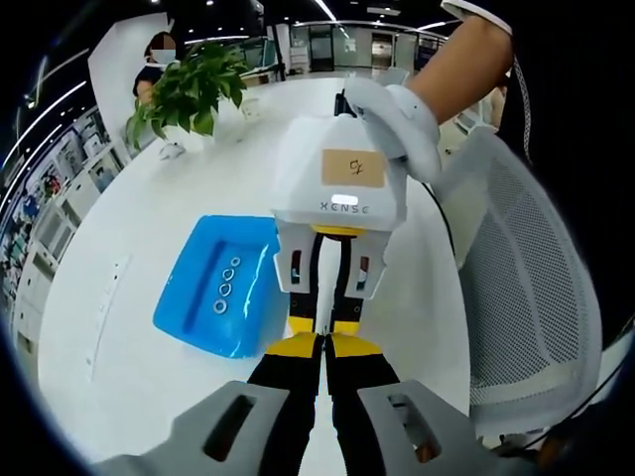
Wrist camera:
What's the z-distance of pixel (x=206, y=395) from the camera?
16.2 centimetres.

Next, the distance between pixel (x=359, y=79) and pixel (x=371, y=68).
630.4 centimetres.

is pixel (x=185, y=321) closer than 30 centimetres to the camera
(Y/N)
Y.

